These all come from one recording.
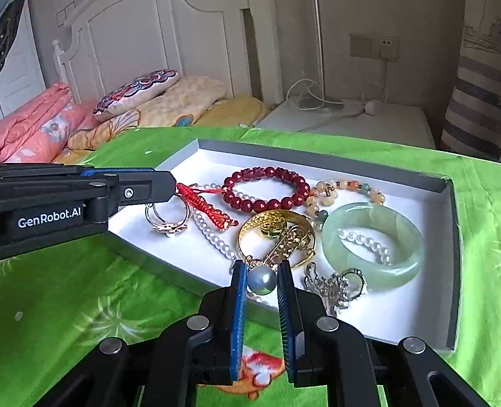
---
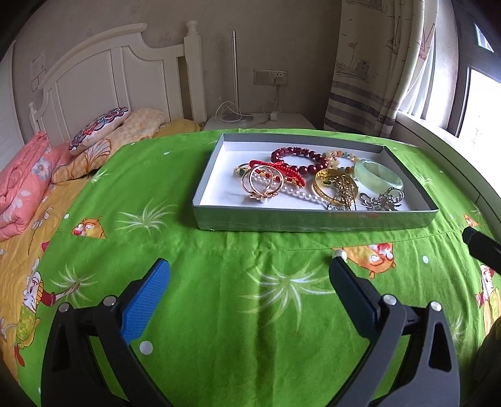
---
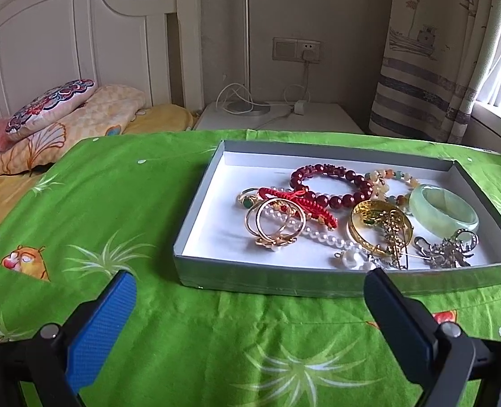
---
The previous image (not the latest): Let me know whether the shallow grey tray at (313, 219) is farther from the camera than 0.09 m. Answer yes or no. yes
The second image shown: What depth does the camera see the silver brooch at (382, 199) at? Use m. 0.194
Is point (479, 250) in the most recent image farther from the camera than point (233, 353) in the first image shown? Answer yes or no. yes
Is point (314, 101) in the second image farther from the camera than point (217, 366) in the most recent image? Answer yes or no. yes
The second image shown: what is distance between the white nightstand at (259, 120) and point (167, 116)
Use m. 0.508
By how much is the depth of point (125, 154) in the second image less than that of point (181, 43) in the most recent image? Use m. 0.507
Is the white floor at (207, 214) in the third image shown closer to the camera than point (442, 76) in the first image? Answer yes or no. yes
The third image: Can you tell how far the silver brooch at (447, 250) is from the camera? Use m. 0.185
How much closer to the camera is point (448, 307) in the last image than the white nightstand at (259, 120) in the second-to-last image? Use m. 0.698
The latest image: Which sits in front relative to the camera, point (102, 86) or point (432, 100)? point (432, 100)
